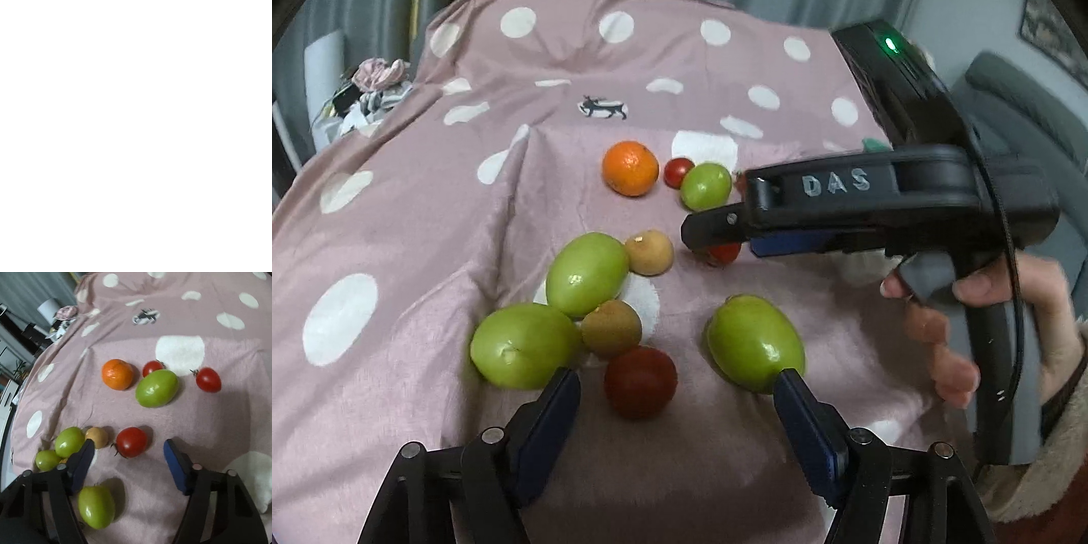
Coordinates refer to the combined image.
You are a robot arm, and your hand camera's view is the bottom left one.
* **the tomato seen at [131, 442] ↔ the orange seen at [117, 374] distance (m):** 0.082
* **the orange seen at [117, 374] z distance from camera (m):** 0.150
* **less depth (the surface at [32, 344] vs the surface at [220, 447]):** surface at [220, 447]
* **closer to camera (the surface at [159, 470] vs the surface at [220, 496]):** surface at [220, 496]
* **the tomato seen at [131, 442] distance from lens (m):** 0.116
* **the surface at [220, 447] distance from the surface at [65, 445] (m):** 0.169
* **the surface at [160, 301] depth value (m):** 0.287
